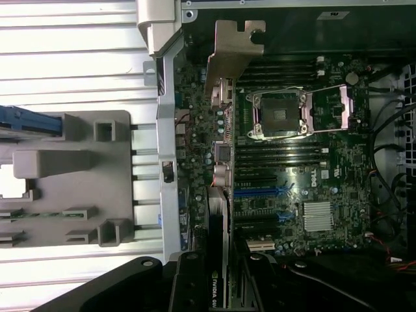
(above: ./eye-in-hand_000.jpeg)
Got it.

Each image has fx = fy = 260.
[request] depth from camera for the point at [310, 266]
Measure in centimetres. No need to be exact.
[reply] 10 centimetres
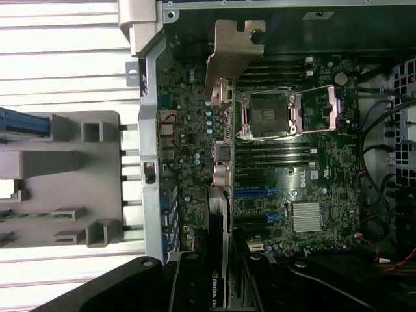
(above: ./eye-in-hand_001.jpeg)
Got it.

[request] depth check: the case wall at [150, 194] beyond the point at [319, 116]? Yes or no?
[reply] no
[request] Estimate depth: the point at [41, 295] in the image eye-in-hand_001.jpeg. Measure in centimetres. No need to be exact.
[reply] 40 centimetres
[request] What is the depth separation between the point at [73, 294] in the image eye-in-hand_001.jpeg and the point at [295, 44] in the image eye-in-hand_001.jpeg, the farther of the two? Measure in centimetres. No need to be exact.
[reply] 28 centimetres
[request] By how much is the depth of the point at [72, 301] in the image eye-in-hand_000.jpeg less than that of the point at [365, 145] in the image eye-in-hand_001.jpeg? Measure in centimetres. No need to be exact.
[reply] 33 centimetres
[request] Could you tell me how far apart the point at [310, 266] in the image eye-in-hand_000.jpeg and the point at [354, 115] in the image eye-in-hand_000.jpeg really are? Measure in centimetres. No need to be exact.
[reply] 37 centimetres
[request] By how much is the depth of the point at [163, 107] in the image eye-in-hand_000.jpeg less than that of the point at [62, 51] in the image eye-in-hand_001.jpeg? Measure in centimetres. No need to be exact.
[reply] 15 centimetres
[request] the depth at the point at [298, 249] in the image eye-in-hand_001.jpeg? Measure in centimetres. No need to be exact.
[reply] 40 centimetres
